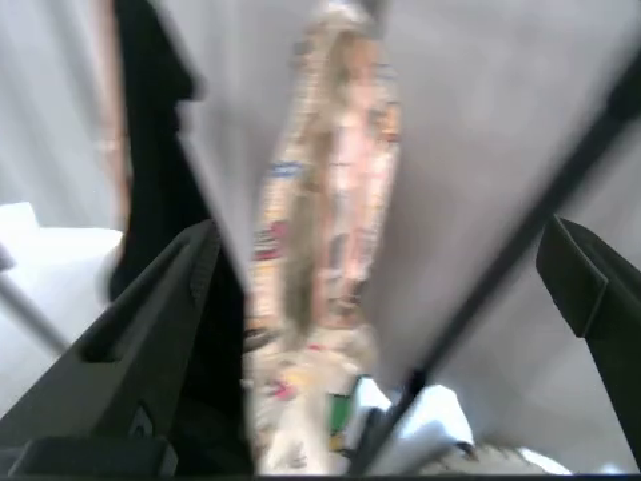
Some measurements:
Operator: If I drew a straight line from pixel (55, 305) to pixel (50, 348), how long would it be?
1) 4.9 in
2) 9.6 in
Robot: 1)
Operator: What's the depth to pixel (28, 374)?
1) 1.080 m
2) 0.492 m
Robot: 1)
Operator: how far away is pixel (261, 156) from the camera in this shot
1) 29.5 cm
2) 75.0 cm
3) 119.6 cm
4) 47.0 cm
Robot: 2)
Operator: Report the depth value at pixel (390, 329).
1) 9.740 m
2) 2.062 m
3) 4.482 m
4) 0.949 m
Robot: 4)
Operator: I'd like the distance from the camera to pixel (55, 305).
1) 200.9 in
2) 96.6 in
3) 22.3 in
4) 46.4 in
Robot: 4)
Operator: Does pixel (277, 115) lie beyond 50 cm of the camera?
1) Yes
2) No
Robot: 1)
